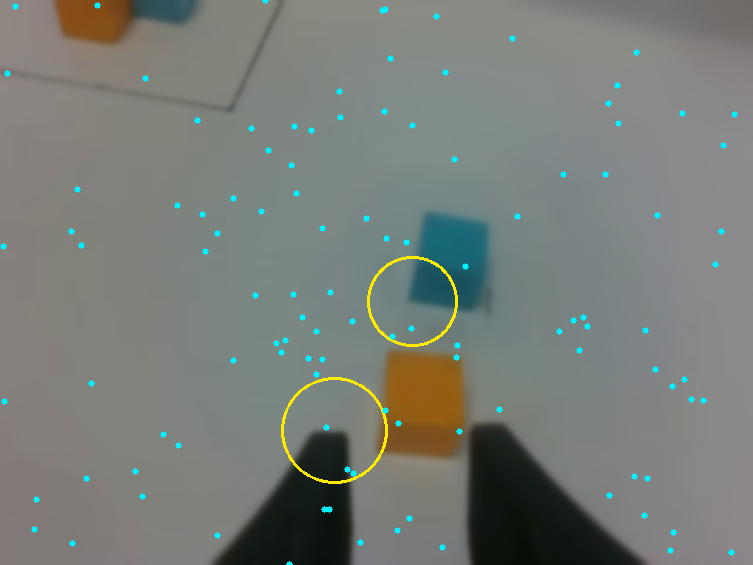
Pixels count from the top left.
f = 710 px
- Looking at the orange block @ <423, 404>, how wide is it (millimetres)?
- 41 mm.
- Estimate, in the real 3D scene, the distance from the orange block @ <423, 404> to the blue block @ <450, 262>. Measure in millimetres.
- 95 mm.
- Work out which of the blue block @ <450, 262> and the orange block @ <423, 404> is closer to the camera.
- The orange block.
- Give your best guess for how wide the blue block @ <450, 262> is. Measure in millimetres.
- 41 mm.
